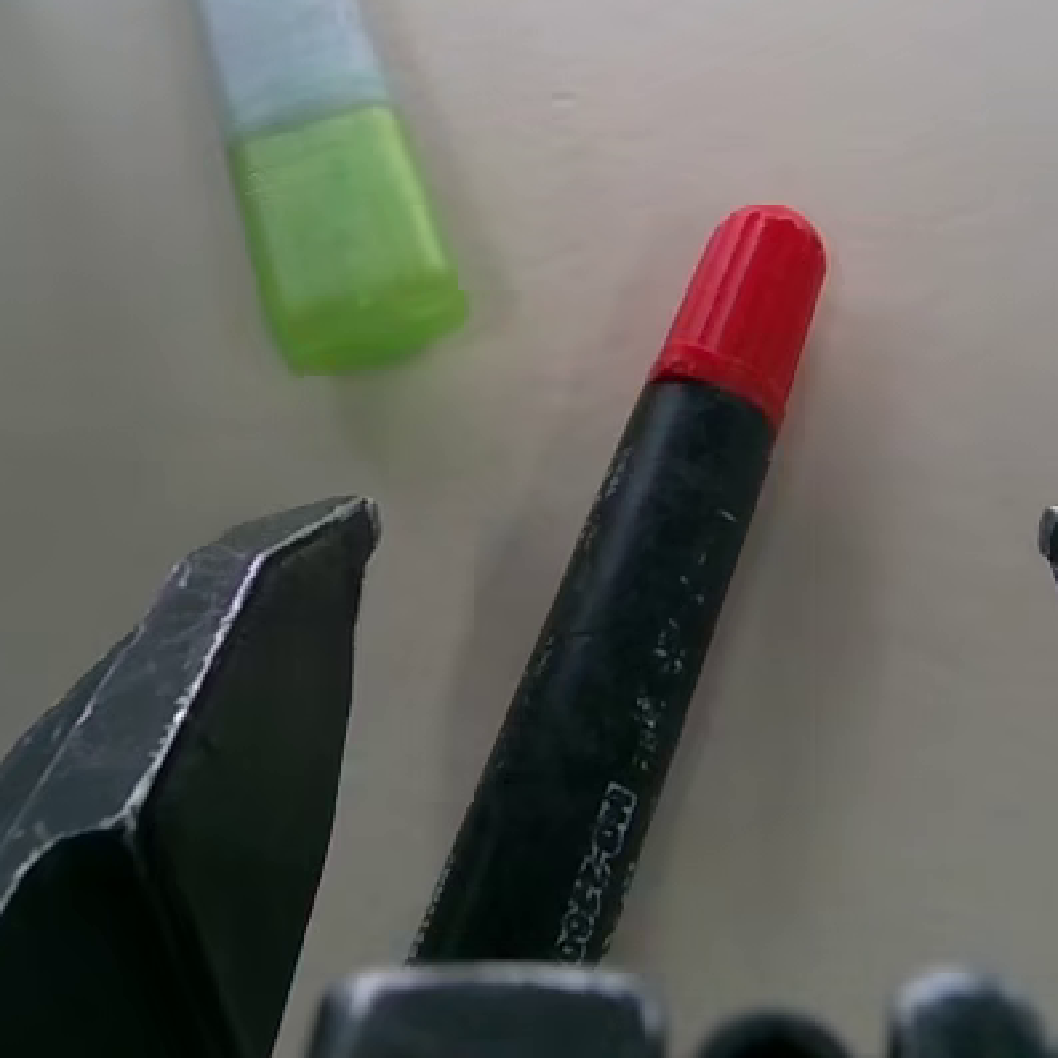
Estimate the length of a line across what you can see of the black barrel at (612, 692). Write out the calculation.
Actual span ≈ 1.8 cm
Edges: (531, 659), (684, 721)
Apparent span = √((684 - 531)² + (721 - 659)²) = 165 px
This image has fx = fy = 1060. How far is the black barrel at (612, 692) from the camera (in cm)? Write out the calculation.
Depth = focal length × actual span / apparent span = 1060 × 1.8 / 165 = 11.6 cm
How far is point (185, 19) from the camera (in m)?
0.18
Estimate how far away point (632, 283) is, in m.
0.15
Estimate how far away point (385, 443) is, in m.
0.14
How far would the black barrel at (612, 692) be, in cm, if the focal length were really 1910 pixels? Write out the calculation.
Depth = focal length × actual span / apparent span = 1910 × 1.8 / 165 = 20.8 cm
